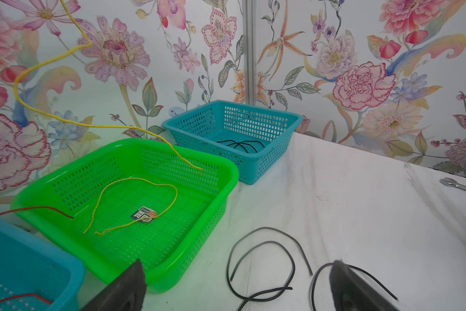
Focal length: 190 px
Operator: Horizontally speaking, would a leftward step take the gripper toward the small paper tag at [145, 212]? True or false?
Robot: true
Operator: Would the gripper fingertips overshoot the green basket at [166, 242] given a forward move of 0.1 metres? True or false?
Robot: false
Operator: Sideways direction to move the gripper away from the green basket at [166, 242]?
Robot: right
Operator: Would the fingertips undershoot the small paper tag at [145, 212] if the gripper advanced 0.19 metres? True or false?
Robot: true
